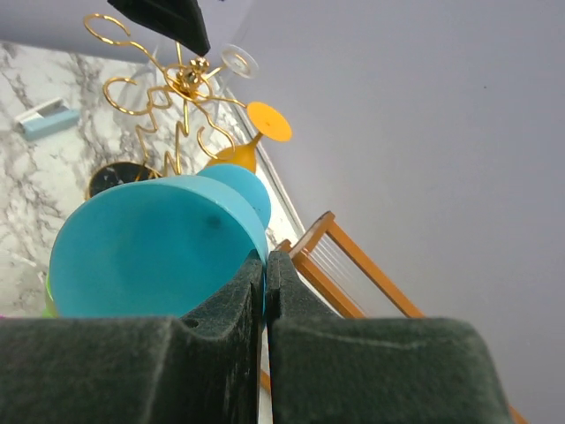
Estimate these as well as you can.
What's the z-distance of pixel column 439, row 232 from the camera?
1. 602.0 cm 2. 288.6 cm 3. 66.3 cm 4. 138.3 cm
3
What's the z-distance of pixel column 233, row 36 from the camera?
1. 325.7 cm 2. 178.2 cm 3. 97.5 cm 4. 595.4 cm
3
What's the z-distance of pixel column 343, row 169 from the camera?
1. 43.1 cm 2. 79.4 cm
2
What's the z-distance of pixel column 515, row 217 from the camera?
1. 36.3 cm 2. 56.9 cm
2
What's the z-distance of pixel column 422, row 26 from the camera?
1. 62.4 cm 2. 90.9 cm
1
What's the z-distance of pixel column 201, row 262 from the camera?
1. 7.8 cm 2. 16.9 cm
2
